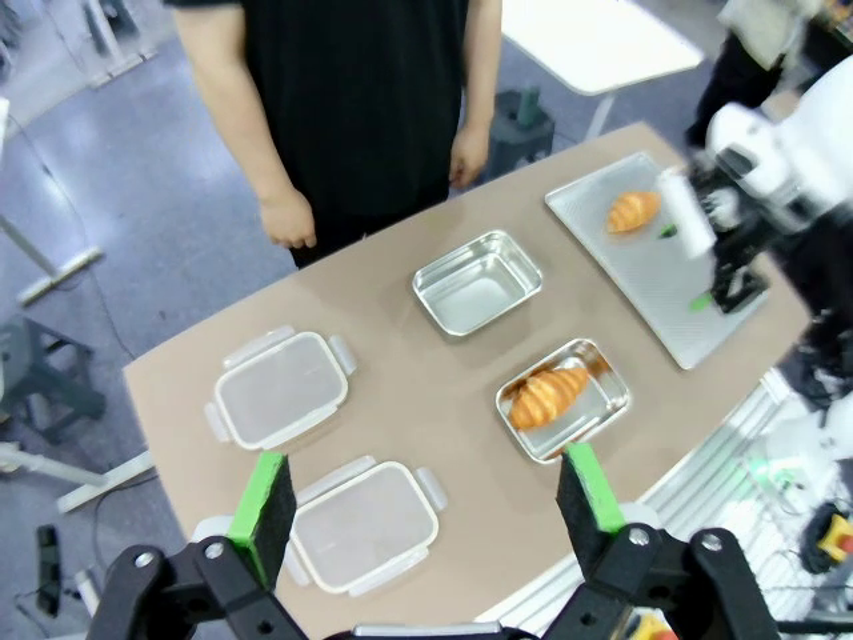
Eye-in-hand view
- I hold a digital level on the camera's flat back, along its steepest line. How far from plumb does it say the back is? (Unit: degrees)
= 65
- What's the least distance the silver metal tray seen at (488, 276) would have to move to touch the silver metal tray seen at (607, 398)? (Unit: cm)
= 9.9
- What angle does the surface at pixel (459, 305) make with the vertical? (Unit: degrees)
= 88
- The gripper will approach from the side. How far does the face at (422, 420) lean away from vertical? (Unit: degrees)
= 90
